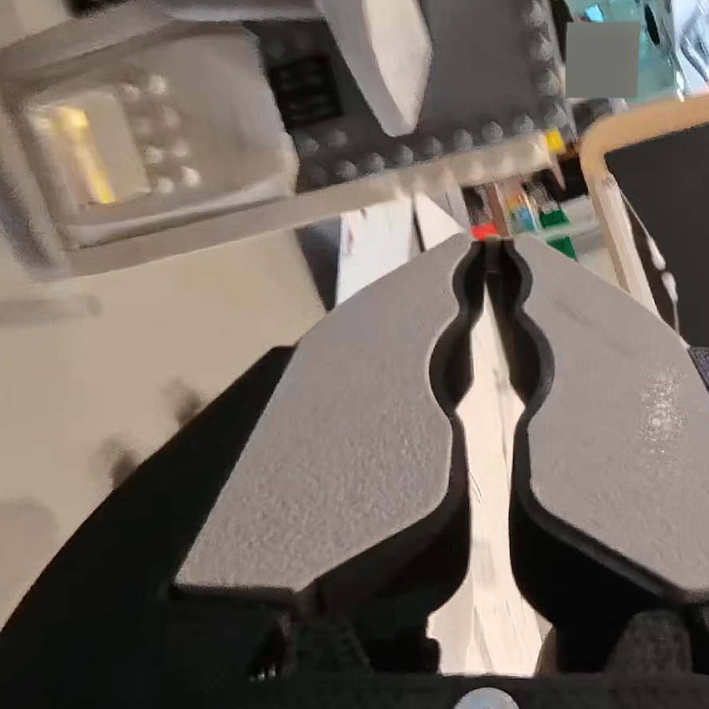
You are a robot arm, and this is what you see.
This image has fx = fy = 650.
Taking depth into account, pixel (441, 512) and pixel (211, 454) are 0.029 m apart.
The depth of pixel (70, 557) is 0.078 m.
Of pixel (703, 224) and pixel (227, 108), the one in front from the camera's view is pixel (227, 108).
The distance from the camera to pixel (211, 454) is 0.086 m.
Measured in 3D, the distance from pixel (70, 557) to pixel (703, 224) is 0.602 m.
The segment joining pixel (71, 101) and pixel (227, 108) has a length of 0.042 m.
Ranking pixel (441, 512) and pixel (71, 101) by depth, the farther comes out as pixel (71, 101).
